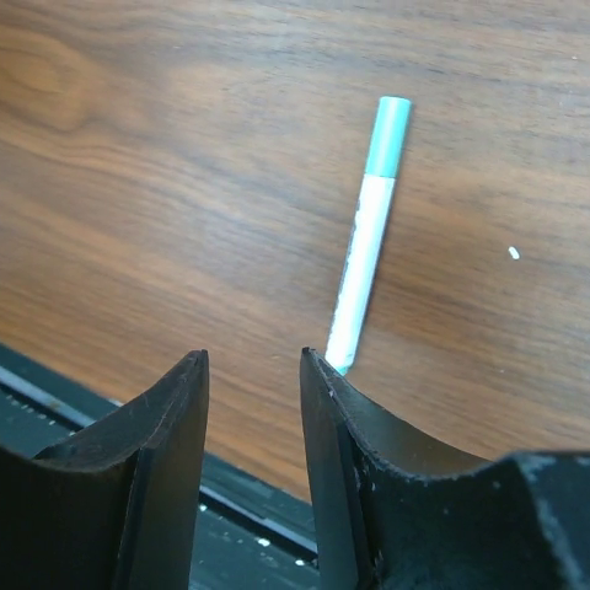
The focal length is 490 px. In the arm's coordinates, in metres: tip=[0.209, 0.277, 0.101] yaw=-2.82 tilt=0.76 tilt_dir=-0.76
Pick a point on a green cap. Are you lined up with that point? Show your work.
Green cap: at (387, 133)
Spot straight below the gripper: (329, 302)
Offset right in the image ≈ 0.025 m
Offset up in the image ≈ 0.074 m
Image right, in the arm's axes = (cos(yaw), sin(yaw)) = (cos(-2.82), sin(-2.82)) = (-0.949, -0.316)
Image up, in the arm's axes = (-sin(yaw), cos(yaw)) = (0.316, -0.949)
Move = offset right × image right + offset up × image up = 0.025 × (-0.949, -0.316) + 0.074 × (0.316, -0.949) = (0.000, -0.078) m
Target = tip + move = (0.209, 0.277) + (0.000, -0.078) = (0.209, 0.199) m
Length of the move = √(0.000² + (-0.078)²) = 0.078 m
Lined up (within 0.02 m)? 0.078 ≥ 0.02, so no
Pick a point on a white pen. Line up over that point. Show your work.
White pen: at (360, 271)
Spot straight below the gripper: (329, 302)
Offset right in the image ≈ 0.016 m
Offset up in the image ≈ 0.018 m
Image right, in the arm's axes = (cos(yaw), sin(yaw)) = (cos(-2.82), sin(-2.82)) = (-0.949, -0.316)
Image up, in the arm's axes = (-sin(yaw), cos(yaw)) = (0.316, -0.949)
Move = offset right × image right + offset up × image up = 0.016 × (-0.949, -0.316) + 0.018 × (0.316, -0.949) = (-0.009, -0.022) m
Target = tip + move = (0.209, 0.277) + (-0.009, -0.022) = (0.200, 0.255) m
Length of the move = √((-0.009)² + (-0.022)²) = 0.024 m
Lined up before the move (within 0.02 m)? 0.024 ≥ 0.02, so no
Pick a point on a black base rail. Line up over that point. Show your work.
Black base rail: at (1, 369)
Spot straight below the gripper: (329, 302)
Offset right in the image ≈ -0.233 m
Offset up in the image ≈ -0.071 m
Image right, in the arm's axes = (cos(yaw), sin(yaw)) = (cos(-2.82), sin(-2.82)) = (-0.949, -0.316)
Image up, in the arm's axes = (-sin(yaw), cos(yaw)) = (0.316, -0.949)
Move = offset right × image right + offset up × image up = -0.233 × (-0.949, -0.316) + (-0.071) × (0.316, -0.949) = (0.199, 0.141) m
Target = tip + move = (0.209, 0.277) + (0.199, 0.141) = (0.408, 0.418) m
Length of the move = √(0.199² + 0.141²) = 0.244 m
Lined up before the move (within 0.02 m)? 0.244 ≥ 0.02, so no
